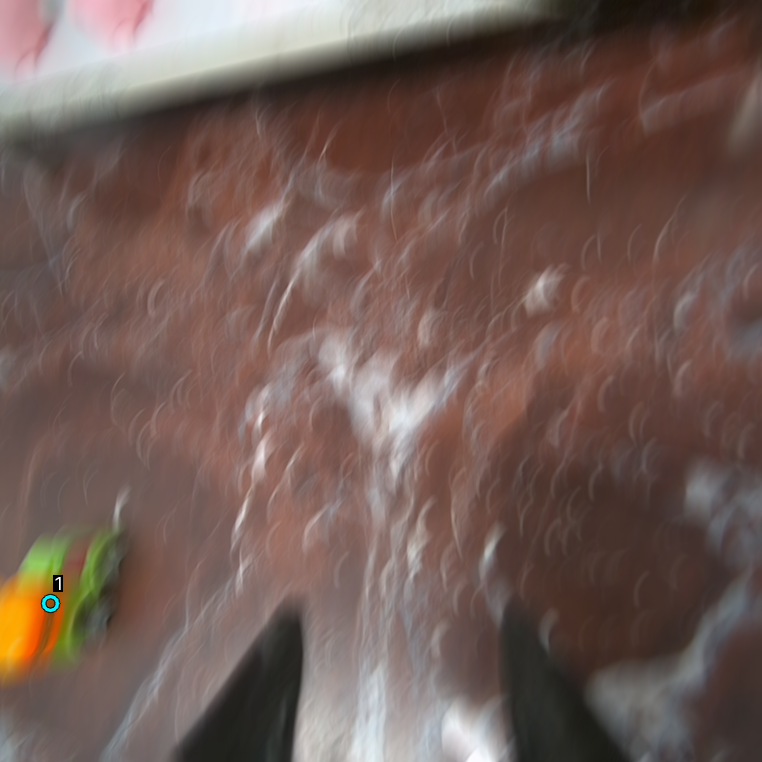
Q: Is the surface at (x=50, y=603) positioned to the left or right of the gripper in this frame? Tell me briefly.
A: Hmm, left.
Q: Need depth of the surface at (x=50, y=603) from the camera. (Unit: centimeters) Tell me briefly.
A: 18.2cm.
